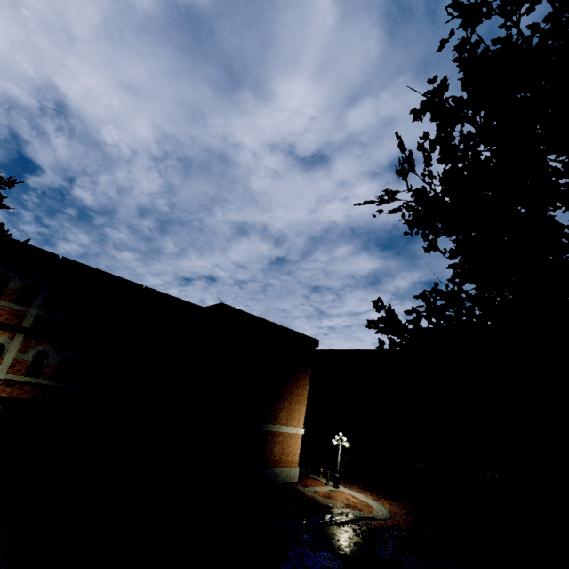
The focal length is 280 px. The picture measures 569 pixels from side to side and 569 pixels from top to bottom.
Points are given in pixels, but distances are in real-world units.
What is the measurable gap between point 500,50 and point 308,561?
1534cm

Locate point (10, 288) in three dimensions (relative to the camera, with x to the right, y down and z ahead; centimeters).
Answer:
(-1206, 18, 1251)

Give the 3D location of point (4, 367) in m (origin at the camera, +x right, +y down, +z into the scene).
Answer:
(-11.68, 3.47, 11.88)

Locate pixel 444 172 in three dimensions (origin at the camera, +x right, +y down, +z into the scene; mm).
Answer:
(1957, -1360, 3469)

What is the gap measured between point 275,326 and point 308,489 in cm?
1118

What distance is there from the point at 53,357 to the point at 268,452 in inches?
556

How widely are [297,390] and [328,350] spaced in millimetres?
23487

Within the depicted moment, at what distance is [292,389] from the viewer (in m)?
21.9

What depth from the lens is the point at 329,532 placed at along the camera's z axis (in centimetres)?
1363

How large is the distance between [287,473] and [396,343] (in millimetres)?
21614

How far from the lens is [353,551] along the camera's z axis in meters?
12.3

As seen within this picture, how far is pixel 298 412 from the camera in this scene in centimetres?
2188

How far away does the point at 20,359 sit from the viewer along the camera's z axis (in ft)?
40.5

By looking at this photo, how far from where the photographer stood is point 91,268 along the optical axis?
1425 cm

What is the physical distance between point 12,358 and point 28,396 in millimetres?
1744

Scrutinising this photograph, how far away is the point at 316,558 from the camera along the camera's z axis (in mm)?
11156

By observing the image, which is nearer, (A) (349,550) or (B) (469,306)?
(B) (469,306)

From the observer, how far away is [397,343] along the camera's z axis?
9.25ft

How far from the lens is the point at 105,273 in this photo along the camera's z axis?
14.6 metres
